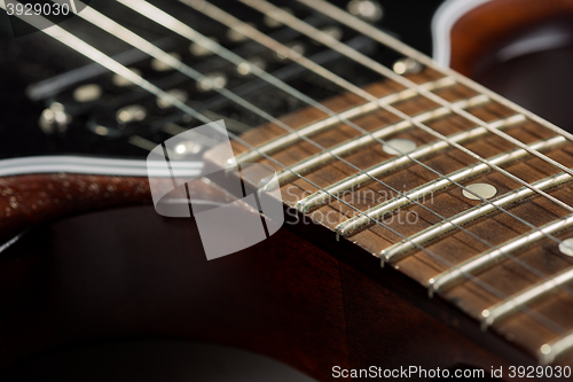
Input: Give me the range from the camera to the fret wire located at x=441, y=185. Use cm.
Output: 20.4 centimeters
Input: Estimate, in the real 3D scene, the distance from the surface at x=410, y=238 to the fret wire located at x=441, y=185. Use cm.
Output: 2.0 centimeters
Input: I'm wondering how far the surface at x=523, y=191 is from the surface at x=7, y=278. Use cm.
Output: 11.7 centimeters
